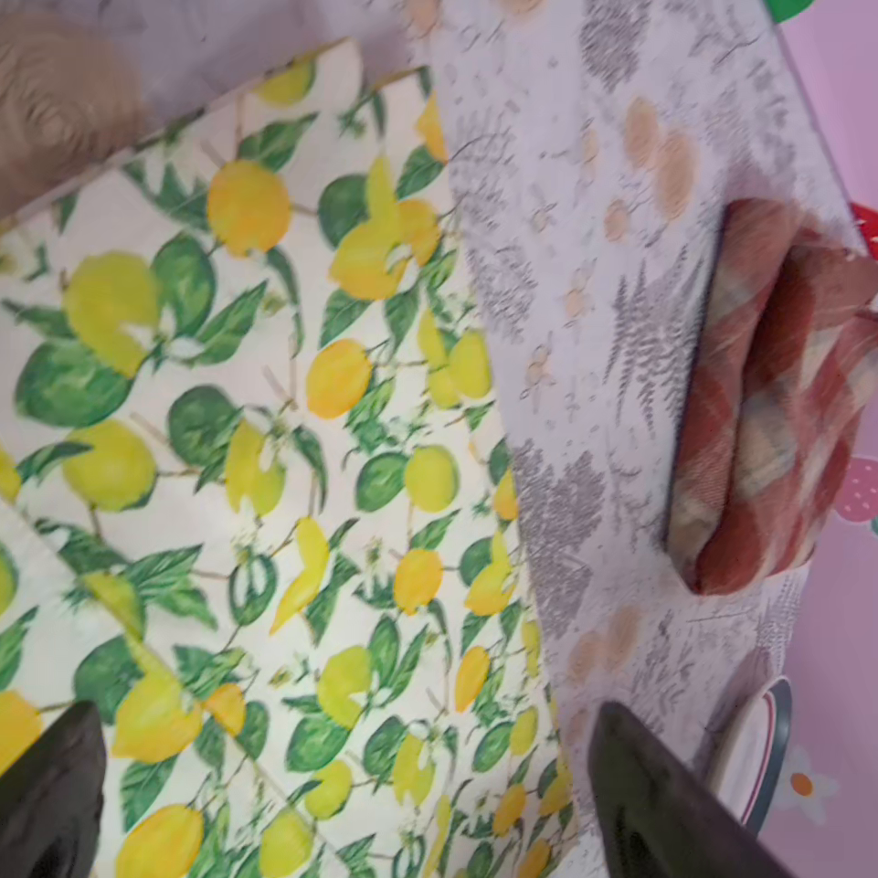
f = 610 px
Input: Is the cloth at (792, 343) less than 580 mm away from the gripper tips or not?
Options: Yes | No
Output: Yes
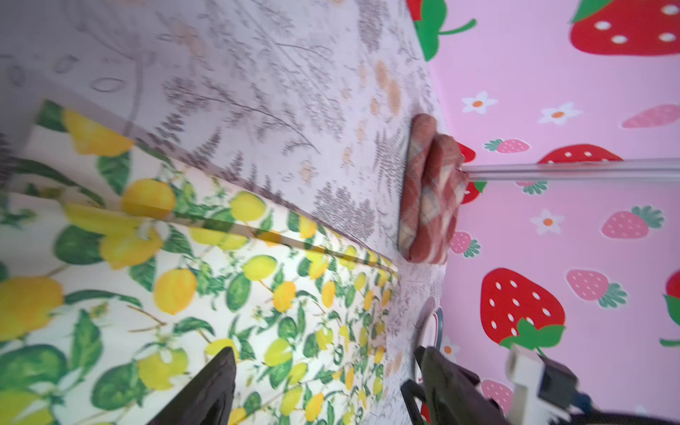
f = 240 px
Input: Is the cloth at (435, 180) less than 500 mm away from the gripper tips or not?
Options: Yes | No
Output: Yes
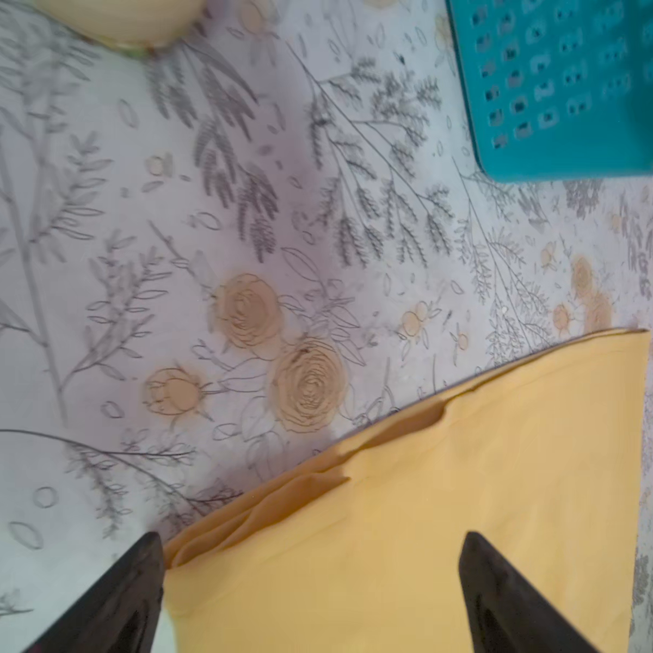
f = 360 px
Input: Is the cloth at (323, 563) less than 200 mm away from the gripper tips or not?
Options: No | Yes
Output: Yes
